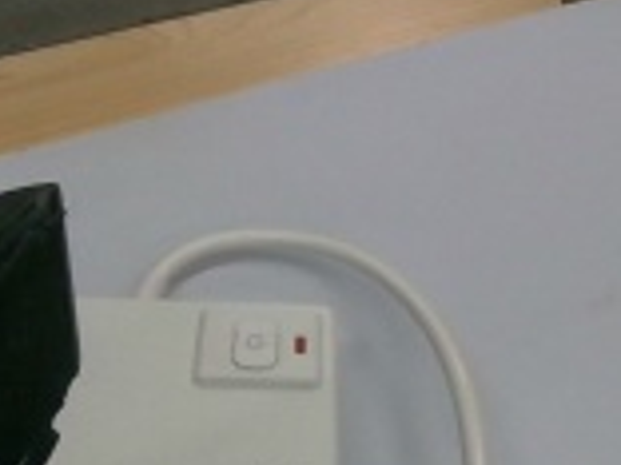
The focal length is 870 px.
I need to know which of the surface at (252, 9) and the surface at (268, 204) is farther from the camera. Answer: surface at (252, 9)
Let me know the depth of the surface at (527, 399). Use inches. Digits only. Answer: 11.6
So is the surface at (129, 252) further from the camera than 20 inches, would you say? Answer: No
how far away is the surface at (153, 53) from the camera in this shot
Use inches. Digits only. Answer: 17.7
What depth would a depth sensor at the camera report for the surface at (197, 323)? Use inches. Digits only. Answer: 10.9
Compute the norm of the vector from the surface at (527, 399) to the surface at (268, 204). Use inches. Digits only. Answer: 5.0
